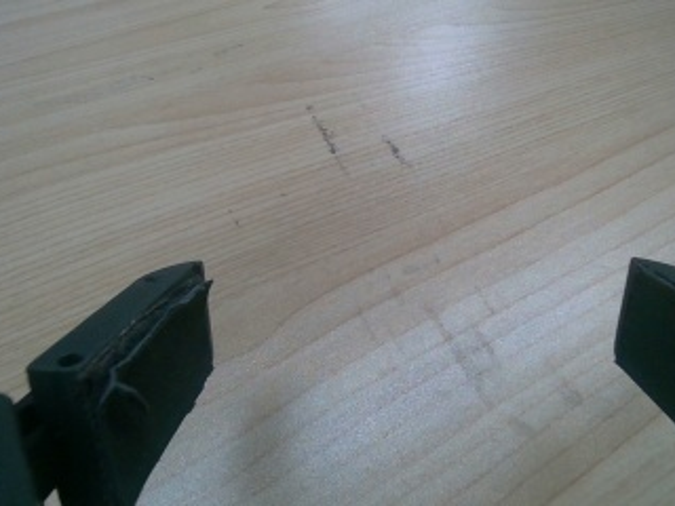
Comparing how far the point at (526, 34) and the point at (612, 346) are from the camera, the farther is the point at (526, 34).
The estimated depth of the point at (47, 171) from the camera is 17.7 centimetres.
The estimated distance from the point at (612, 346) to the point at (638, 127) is 9.7 centimetres.
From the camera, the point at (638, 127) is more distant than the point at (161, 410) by 9.6 centimetres.
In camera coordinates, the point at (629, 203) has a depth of 15.2 centimetres.
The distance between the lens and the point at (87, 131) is 18.8 centimetres.
